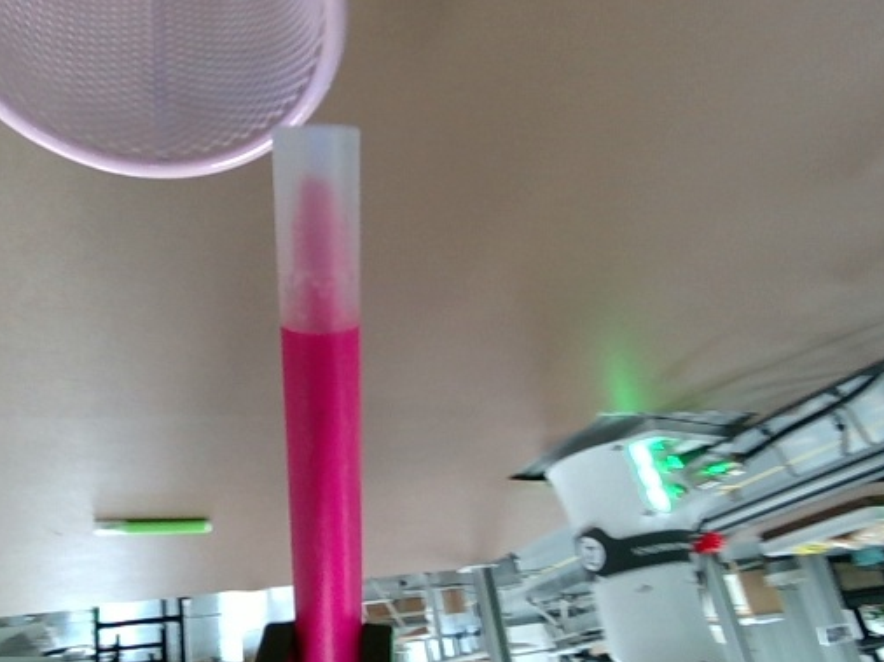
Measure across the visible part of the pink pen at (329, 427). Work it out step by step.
Physical size ≈ 1.4 cm
Edge pixels: (286, 428), (358, 427)
Size in the image = √((358 − 286)² + (428 − 427)²) = 72 px
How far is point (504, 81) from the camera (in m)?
0.293
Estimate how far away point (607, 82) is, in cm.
30.3
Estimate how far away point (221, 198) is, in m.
0.333
